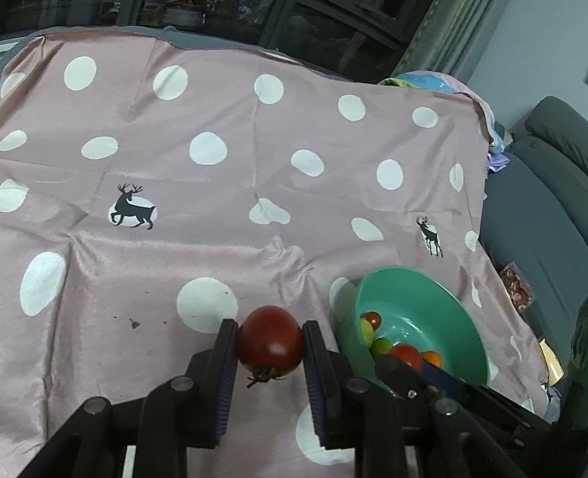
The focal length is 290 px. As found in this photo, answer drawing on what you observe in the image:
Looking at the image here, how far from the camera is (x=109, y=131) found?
434 millimetres

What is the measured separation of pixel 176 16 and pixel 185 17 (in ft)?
0.129

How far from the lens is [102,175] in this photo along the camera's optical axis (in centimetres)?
36.9

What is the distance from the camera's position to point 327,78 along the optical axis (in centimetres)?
61.2

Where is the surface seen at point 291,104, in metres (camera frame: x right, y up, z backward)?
(-0.002, 0.285, -0.573)

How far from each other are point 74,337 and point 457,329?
0.453 meters

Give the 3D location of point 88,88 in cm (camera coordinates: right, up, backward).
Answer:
(-37.5, 29.1, -39.3)

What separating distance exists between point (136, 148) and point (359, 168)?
1.477 feet

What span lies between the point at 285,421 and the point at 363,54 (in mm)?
1670

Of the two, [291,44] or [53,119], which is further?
[291,44]

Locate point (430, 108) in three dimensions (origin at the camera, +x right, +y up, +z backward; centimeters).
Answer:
(35.0, 33.4, -63.6)

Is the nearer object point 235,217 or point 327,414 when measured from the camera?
point 327,414

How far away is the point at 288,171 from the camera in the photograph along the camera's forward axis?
1.761 feet

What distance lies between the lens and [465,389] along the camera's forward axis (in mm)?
154

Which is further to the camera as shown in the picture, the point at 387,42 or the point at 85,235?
the point at 387,42

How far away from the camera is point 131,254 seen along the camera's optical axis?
0.922 ft

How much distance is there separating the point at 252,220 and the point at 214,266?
0.107m

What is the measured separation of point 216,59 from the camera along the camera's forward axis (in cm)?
48.9

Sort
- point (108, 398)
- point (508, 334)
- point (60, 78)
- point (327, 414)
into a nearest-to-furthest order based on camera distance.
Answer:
point (327, 414), point (108, 398), point (60, 78), point (508, 334)

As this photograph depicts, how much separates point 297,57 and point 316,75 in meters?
0.826

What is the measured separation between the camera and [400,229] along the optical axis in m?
0.589

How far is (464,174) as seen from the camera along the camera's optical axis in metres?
0.644

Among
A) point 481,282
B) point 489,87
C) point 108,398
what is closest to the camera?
point 108,398
